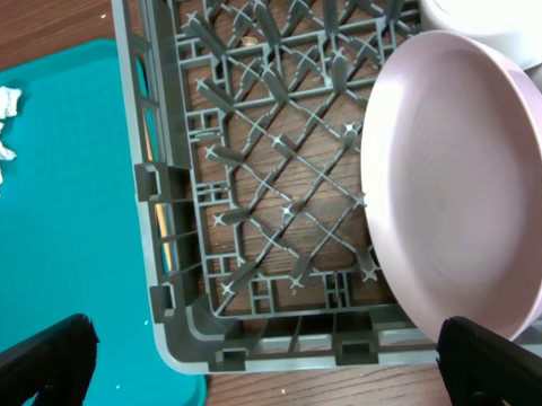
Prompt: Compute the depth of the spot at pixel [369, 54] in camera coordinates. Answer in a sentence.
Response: That's 32.9 centimeters.

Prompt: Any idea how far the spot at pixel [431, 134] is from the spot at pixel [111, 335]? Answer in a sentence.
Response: It's about 37.3 centimeters.

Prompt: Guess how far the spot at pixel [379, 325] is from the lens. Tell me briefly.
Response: Approximately 29.6 centimeters.

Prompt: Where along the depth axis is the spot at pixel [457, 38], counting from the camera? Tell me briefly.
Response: Around 18.2 centimeters.

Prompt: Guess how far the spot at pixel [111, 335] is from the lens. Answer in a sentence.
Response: Its depth is about 39.7 centimeters.

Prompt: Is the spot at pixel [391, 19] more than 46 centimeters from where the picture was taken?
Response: No

